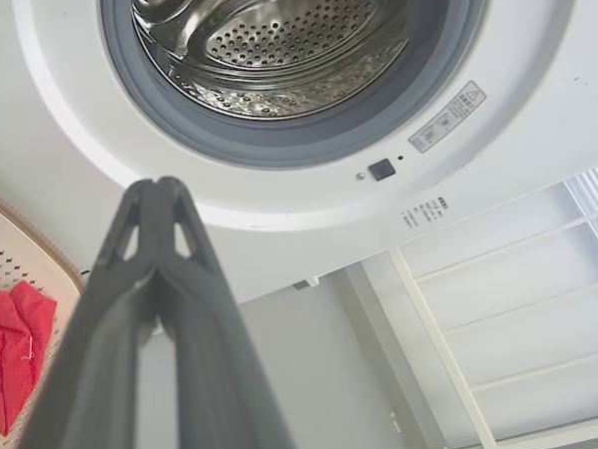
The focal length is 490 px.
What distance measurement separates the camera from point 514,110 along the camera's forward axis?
51.7cm

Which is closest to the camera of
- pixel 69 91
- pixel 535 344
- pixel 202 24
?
pixel 69 91

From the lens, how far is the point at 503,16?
1.517ft

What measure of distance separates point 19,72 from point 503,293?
7.001 ft

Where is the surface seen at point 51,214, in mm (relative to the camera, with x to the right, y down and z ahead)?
(-299, -7, 557)

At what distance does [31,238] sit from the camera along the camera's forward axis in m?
0.500

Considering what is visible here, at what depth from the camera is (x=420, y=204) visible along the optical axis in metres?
0.583

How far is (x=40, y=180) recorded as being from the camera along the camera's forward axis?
521mm

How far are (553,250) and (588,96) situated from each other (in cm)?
181.4

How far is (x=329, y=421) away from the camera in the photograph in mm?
1390

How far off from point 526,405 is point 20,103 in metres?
2.261

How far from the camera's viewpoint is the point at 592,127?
1.740 feet

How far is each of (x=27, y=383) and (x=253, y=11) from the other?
0.639 meters

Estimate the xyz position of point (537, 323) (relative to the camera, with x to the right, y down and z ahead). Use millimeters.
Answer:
(897, 371, 2204)

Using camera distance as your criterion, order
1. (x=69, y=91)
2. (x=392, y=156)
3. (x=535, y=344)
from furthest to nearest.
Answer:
(x=535, y=344)
(x=392, y=156)
(x=69, y=91)

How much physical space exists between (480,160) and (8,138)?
1.636 feet

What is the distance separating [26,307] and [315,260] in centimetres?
34.5

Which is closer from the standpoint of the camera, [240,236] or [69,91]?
[69,91]

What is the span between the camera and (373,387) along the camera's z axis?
1.793 m

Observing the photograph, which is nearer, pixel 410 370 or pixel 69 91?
pixel 69 91

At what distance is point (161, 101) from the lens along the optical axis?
0.490 metres

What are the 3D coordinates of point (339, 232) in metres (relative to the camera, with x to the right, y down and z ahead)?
(0.043, 0.008, 0.604)
